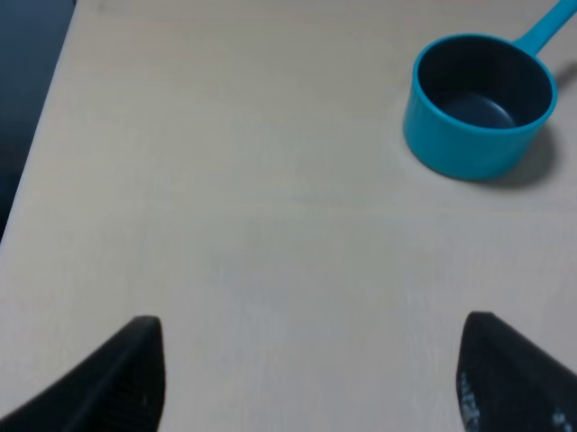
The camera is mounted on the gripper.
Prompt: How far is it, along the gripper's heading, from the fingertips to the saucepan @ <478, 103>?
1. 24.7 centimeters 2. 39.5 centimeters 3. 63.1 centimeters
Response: 2.

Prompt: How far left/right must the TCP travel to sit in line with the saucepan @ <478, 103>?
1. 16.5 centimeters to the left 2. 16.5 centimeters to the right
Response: 2.

